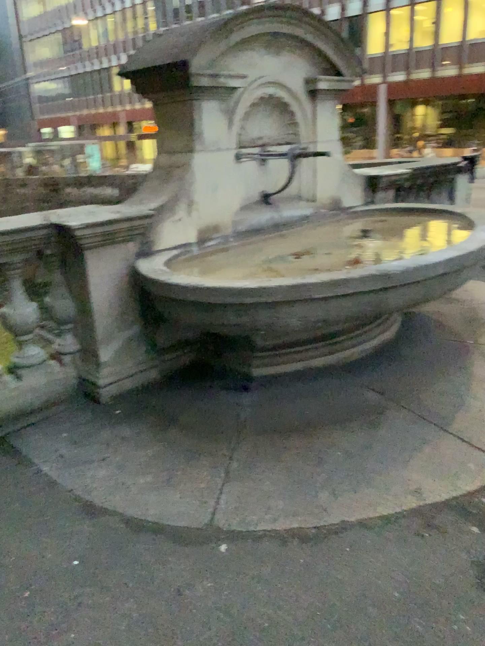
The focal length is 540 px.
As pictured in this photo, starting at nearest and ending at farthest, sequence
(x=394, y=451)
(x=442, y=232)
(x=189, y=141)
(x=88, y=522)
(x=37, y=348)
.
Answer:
(x=88, y=522) → (x=394, y=451) → (x=37, y=348) → (x=189, y=141) → (x=442, y=232)

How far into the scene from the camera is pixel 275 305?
102 inches

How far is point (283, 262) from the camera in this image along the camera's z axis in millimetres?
4062

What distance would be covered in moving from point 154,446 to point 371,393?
127 cm

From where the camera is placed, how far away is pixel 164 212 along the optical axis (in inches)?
127

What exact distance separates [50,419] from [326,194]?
8.96 feet

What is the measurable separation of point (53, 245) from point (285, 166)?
1954 millimetres

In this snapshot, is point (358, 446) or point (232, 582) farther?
point (358, 446)

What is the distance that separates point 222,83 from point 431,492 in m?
2.64

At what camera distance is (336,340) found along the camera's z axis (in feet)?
11.5

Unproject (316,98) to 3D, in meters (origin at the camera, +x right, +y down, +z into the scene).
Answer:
(0.57, -1.66, 4.09)

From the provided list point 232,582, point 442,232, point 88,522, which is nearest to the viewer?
point 232,582

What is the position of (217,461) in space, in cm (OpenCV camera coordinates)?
(-11, 69, 253)

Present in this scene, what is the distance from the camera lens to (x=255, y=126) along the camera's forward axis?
374cm

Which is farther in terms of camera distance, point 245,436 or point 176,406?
point 176,406

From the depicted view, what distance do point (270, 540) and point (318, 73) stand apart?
338cm

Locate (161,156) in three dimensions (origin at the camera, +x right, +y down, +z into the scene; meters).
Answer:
(-0.52, -1.05, 3.53)

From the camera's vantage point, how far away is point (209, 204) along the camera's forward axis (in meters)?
3.51

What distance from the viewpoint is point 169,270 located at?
10.9ft

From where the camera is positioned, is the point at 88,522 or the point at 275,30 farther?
the point at 275,30

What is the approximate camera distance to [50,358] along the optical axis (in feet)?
10.2

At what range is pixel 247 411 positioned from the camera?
2.97 metres

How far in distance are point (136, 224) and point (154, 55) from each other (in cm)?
109
